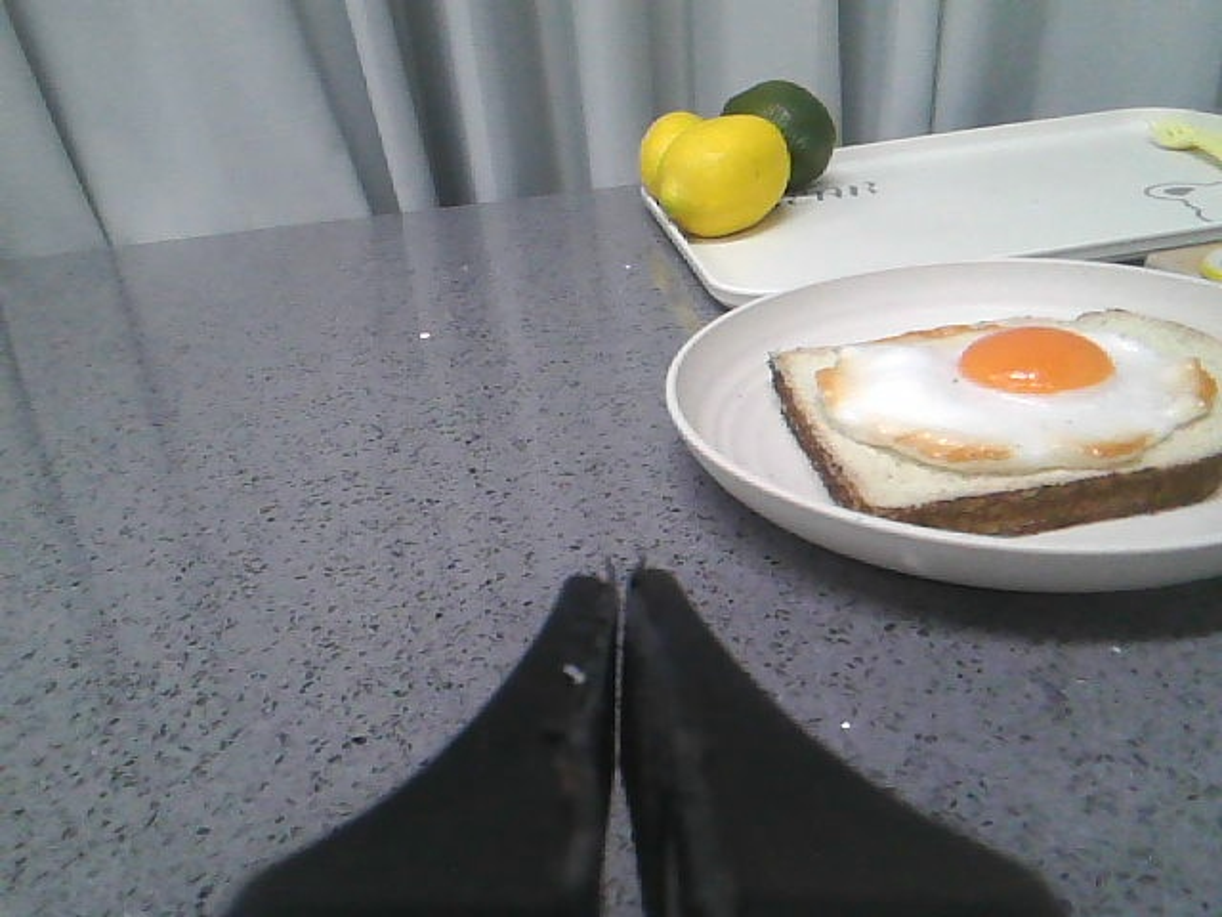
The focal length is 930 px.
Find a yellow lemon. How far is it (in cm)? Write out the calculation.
Position in the image: (722, 172)
Endpoints: (657, 175), (787, 175)
Size in the image = 787 - 657 = 130 px
Real size ≈ 7.3 cm
Distance = focal length × real size / size in the image = 930 × 7.3 / 130 = 52.2 cm
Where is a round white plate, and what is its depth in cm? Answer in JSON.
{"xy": [722, 405], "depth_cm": 31.4}
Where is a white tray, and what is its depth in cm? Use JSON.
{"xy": [1079, 186], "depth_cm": 53.9}
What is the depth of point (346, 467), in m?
0.330
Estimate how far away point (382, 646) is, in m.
0.237
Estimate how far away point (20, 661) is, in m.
0.251
